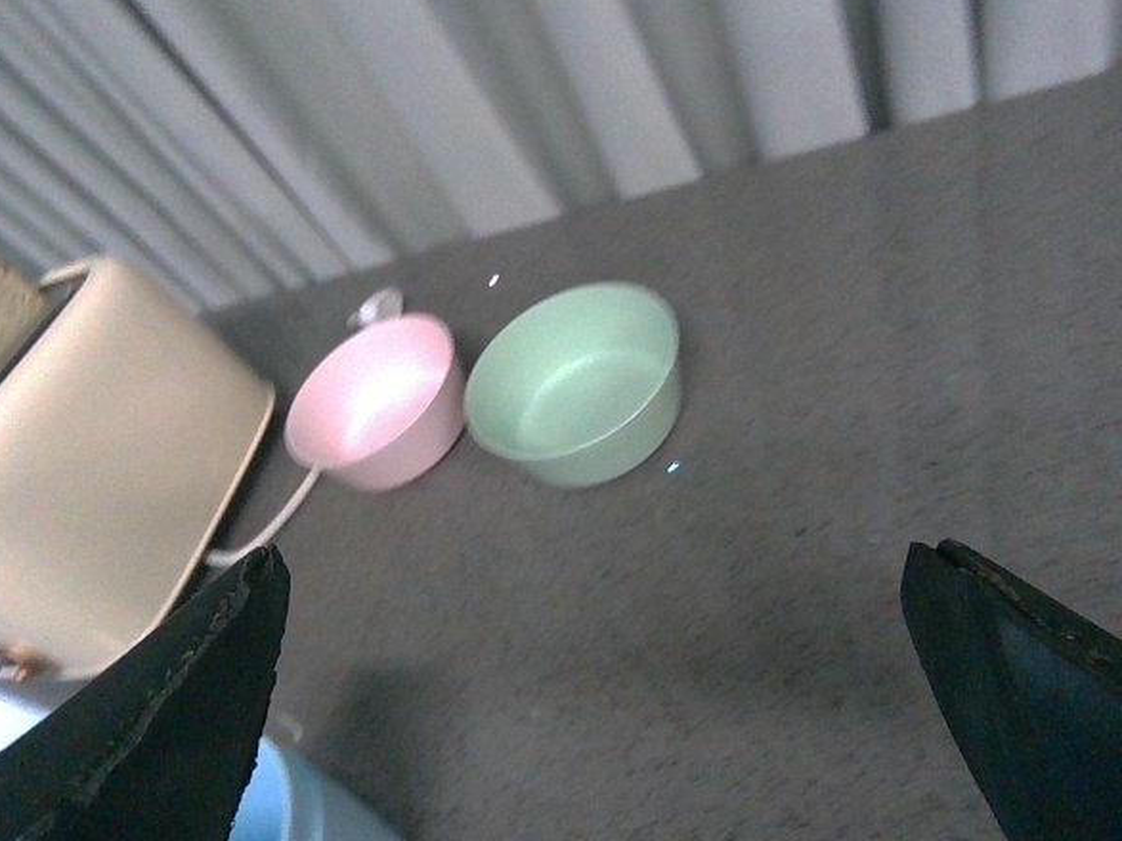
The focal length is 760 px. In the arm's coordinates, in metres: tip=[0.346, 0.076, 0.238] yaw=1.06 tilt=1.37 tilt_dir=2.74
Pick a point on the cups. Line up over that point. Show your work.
Cups: pixel (310, 807)
Spot straight below the gripper: below the image
Offset right in the image ~ -0.144 m
Offset up in the image ~ 0.028 m
Image right, in the arm's axes = (cos(yaw), sin(yaw)) = (cos(1.06), sin(1.06)) = (0.489, 0.872)
Image up, in the arm's axes = (-sin(yaw), cos(yaw)) = (-0.872, 0.489)
Move = offset right * image right + offset up * image up = -0.144 * (0.489, 0.872) + 0.028 * (-0.872, 0.489) = (-0.095, -0.112) m
Goal = tip + move = (0.346, 0.076) + (-0.095, -0.112) = (0.251, -0.036) m
Length of the move = sqrt((-0.095)**2 + (-0.112)**2) = 0.147 m
Lined up to begin with (within 0.02 m)? 0.147 >= 0.02, so no
